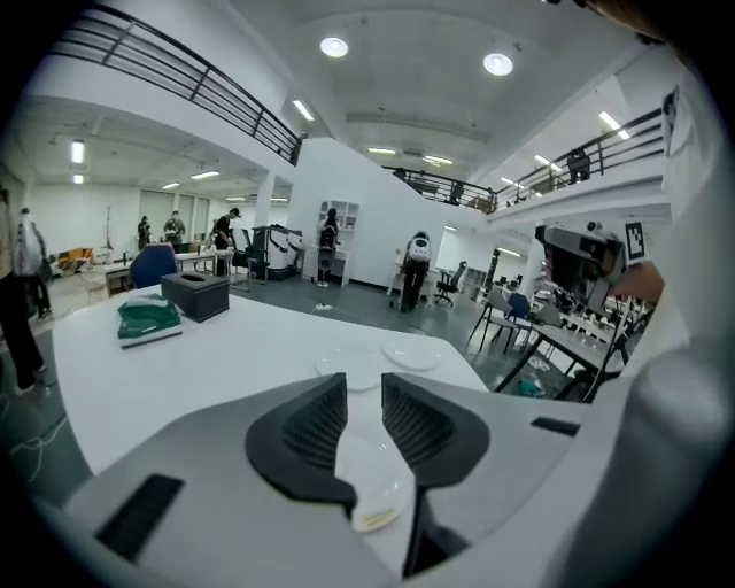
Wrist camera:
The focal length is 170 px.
Any idea how far pixel (427, 307) is from pixel (325, 190)?
[1] 6.3 ft [2] 1.7 ft [3] 11.8 ft [4] 3.3 ft
Answer:
[3] 11.8 ft
For this image, determine the depth of pixel (241, 246).
[1] 15.6 ft [2] 30.6 ft [3] 8.0 ft [4] 59.8 ft
Answer:
[3] 8.0 ft
How far does pixel (427, 307) lie from the point of view of this shot?
[1] 18.8 ft [2] 4.7 ft [3] 11.8 ft [4] 7.5 ft
Answer:
[3] 11.8 ft
